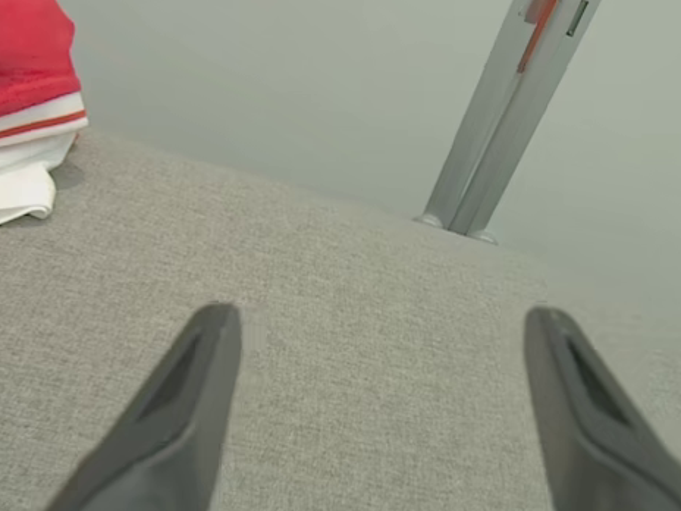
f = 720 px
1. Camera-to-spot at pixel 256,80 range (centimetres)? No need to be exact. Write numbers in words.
seventy-three centimetres
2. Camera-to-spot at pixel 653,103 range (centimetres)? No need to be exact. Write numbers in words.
seventy-three centimetres
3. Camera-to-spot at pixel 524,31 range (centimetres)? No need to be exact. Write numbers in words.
seventy centimetres
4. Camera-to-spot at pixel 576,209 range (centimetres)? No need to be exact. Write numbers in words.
seventy-nine centimetres
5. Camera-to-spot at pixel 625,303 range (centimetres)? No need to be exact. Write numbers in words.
forty-seven centimetres
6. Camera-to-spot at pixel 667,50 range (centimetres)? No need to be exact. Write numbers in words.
seventy centimetres
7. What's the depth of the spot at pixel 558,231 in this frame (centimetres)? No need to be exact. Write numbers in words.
eighty centimetres
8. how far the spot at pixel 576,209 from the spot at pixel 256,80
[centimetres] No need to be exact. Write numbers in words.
thirty-seven centimetres
